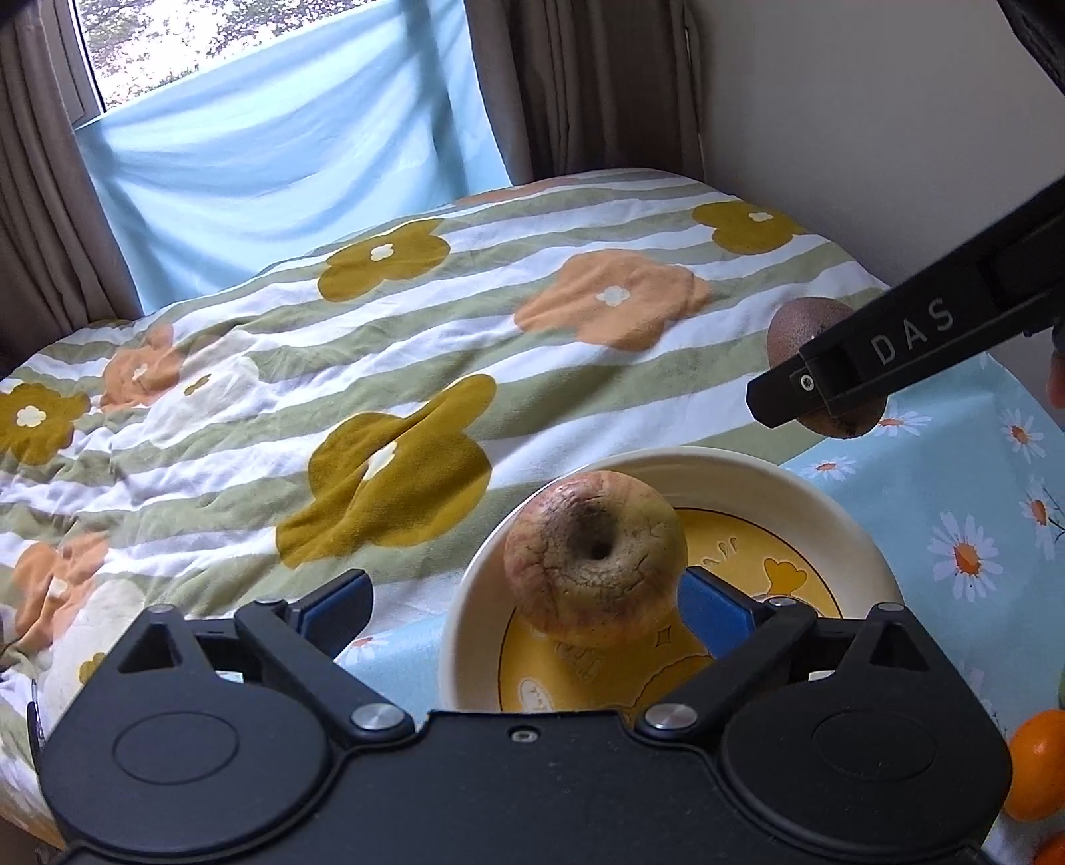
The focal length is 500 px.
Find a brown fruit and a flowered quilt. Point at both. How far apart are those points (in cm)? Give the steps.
Brown fruit: at (597, 547), depth ≈ 18.1 cm
Flowered quilt: at (364, 404), depth ≈ 63.6 cm
Difference in the image plane ≈ 26.3 cm
Depth difference = 63.6 - 18.1 = 45.5 cm
Distance = √(difference in the image plane² + depth difference²) = √(26.3² + 45.5²) = 52.6 cm
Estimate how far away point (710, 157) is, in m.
1.103
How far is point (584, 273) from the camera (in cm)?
74.0
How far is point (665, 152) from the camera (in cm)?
115.2
